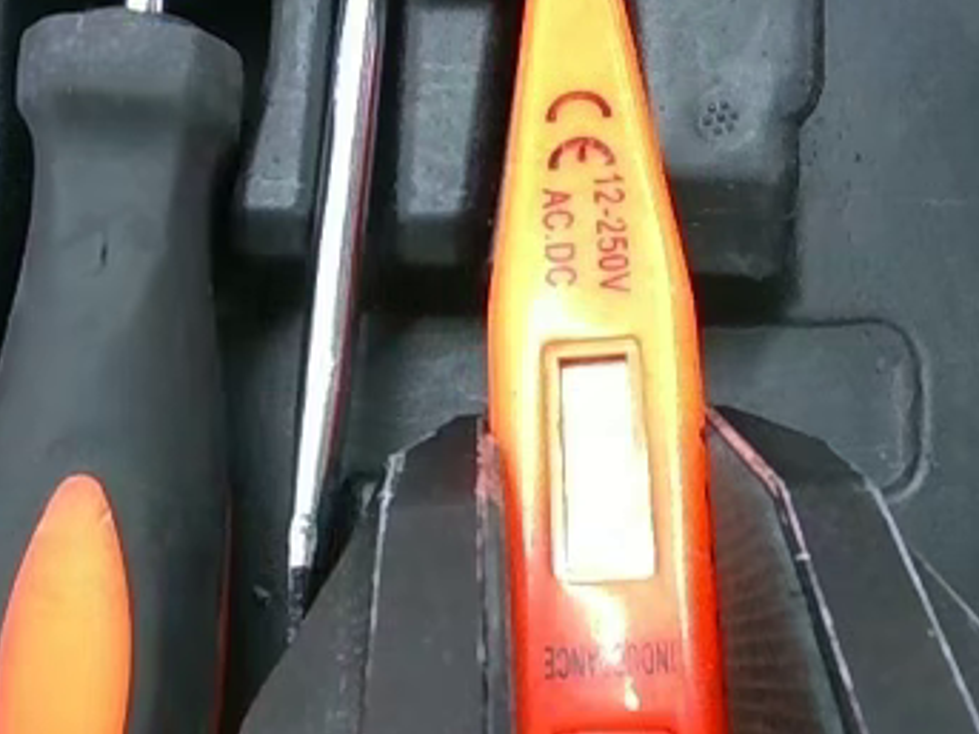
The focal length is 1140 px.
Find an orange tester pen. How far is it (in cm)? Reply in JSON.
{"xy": [580, 221], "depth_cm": 9.9}
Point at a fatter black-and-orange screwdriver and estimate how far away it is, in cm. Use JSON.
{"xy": [78, 646], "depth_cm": 9.3}
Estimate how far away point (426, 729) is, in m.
0.060
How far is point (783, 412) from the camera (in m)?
0.124
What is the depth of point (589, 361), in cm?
9.3
